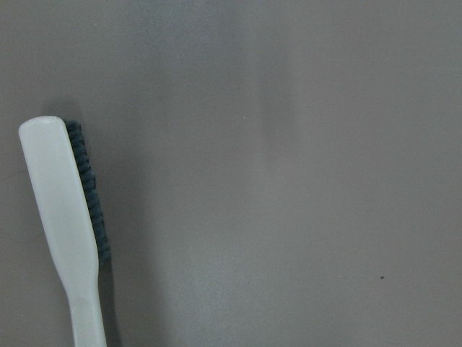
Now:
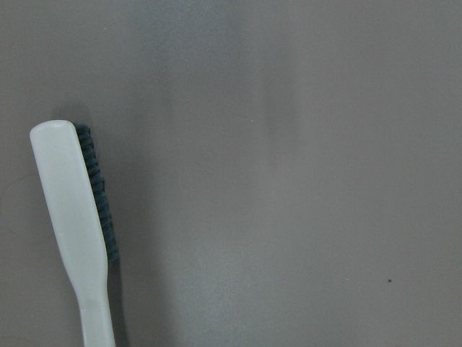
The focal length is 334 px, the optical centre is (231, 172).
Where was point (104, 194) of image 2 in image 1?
[95, 191]
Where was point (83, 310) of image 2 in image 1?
[73, 309]
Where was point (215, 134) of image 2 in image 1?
[207, 131]
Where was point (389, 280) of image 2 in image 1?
[382, 277]
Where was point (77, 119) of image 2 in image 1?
[67, 115]
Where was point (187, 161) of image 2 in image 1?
[179, 158]
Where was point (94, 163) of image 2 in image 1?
[84, 159]
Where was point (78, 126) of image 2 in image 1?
[68, 122]
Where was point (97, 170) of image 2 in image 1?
[88, 167]
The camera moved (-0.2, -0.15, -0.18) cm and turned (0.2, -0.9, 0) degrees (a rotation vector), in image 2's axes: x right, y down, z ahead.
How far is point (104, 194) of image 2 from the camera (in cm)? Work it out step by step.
In image 1: (95, 191)
Lens distortion: small
Corrected for the turn = (95, 191) rotated by (-0.2, 0.9, 0) degrees = (101, 192)
Shift in x = 101 - 104 = -3 px, too small to triangulate
Depth by eye: about 33.5 cm
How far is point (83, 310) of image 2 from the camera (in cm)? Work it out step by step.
In image 1: (73, 309)
Lens distortion: small
Corrected for the turn = (73, 309) rotated by (-0.2, 0.9, 0) degrees = (79, 309)
Shift in x = 79 - 83 = -4 px, too small to triangulate
Depth by eye: about 28.1 cm
